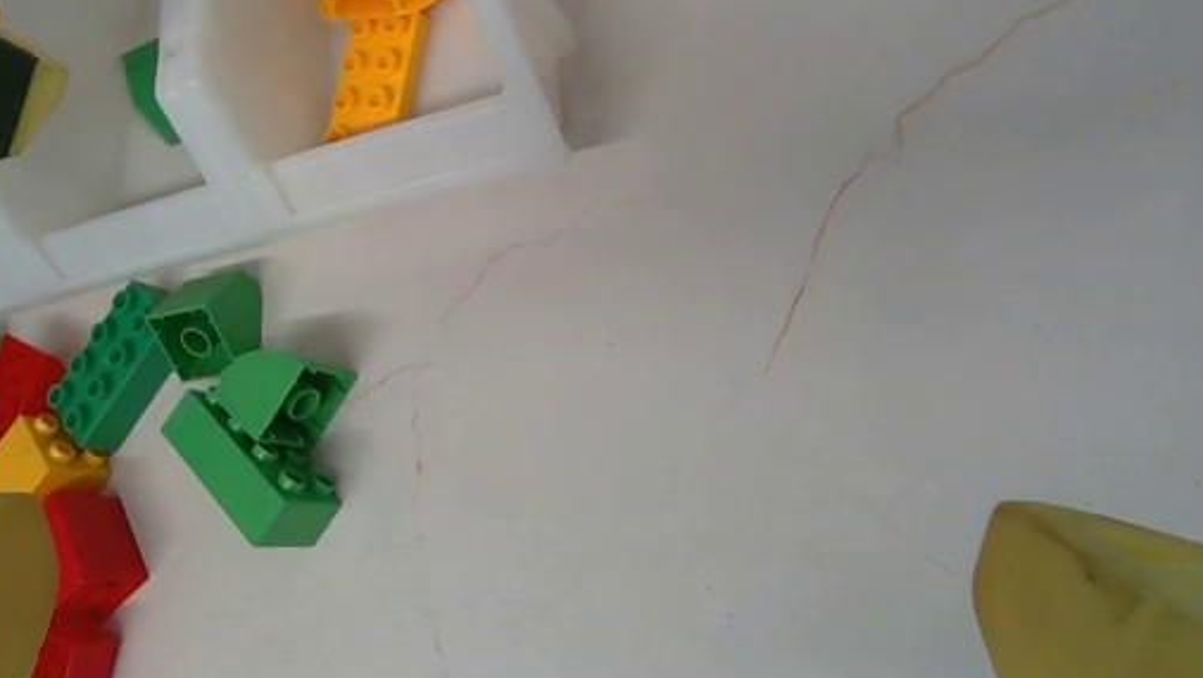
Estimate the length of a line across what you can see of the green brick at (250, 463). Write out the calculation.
Actual size ≈ 6.9 cm
Endpoints: (191, 392), (314, 540)
Apparent size = √((314 - 191)² + (540 - 392)²) = 192 px
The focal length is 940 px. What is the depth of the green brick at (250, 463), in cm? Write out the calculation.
Depth = focal length · actual size / apparent size = 940 · 6.9 / 192 = 33.8 cm
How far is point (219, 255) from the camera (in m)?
0.365
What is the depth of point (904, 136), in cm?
28.0
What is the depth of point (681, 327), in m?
0.294
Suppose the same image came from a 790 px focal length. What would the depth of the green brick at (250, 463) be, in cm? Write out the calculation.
Depth = focal length · actual size / apparent size = 790 · 6.9 / 192 = 28.4 cm
